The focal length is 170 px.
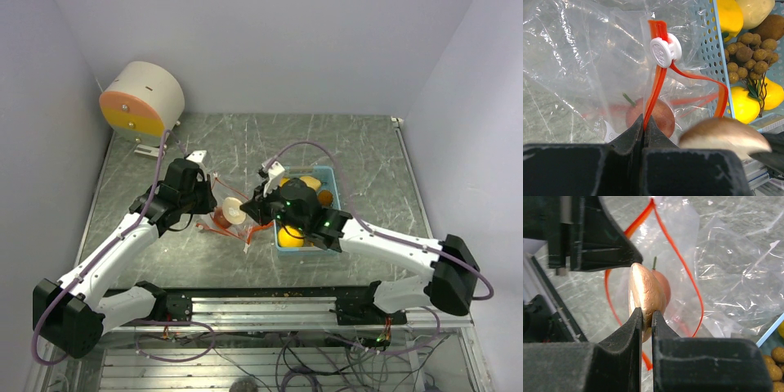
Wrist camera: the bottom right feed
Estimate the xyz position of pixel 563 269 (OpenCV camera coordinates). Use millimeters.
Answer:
(-77, -21, 148)

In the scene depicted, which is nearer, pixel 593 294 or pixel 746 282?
pixel 746 282

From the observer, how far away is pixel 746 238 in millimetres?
359

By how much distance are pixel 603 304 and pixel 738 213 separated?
14.67 inches

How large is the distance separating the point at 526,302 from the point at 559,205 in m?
0.463

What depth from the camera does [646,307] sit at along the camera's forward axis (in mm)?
138

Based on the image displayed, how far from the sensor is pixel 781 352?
234 mm

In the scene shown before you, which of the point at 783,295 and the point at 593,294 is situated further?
the point at 593,294

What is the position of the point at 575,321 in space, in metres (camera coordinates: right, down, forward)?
(-0.188, 0.066, 0.418)

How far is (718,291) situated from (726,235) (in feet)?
0.430

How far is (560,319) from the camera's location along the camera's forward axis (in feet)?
1.401

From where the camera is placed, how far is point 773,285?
31.4 cm

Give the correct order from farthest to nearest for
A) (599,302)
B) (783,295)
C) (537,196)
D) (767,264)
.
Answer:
(599,302) > (767,264) > (783,295) > (537,196)

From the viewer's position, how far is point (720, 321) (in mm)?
321

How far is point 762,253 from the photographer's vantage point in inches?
13.34

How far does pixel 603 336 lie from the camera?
0.381 m

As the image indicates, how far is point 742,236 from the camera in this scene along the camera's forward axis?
36.2 cm

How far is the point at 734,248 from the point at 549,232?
0.343m

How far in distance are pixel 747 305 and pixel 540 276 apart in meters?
0.538

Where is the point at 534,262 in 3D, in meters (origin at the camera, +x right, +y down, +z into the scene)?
(-0.366, -0.096, 0.531)

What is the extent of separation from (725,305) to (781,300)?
9.5 cm

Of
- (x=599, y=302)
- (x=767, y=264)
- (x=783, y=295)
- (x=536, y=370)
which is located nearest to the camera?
(x=536, y=370)

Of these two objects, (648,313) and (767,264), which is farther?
(767,264)
